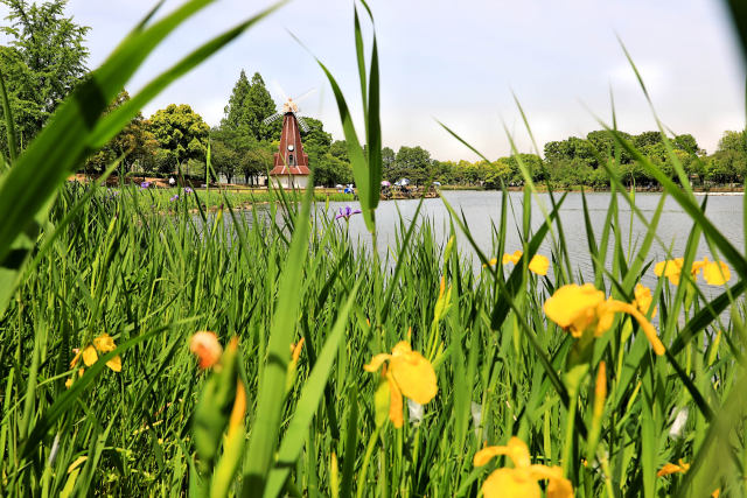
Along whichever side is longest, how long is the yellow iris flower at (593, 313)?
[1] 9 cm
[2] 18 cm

[1] 9 cm

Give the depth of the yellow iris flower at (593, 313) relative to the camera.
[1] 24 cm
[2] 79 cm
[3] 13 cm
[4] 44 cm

[4] 44 cm

